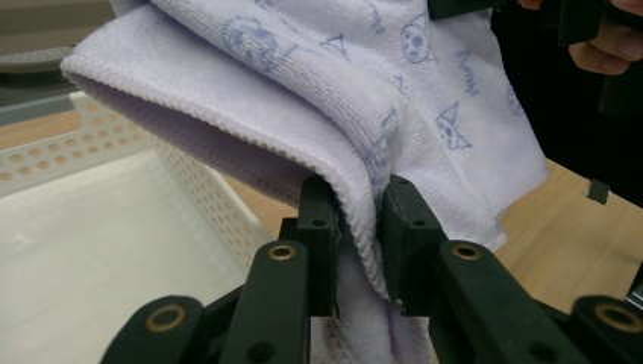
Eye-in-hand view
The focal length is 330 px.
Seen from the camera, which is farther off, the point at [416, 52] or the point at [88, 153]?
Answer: The point at [88, 153], it's more distant.
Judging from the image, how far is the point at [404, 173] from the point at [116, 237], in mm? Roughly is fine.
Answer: Looks like 294 millimeters.
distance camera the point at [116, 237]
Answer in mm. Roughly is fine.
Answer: About 302 millimeters from the camera.
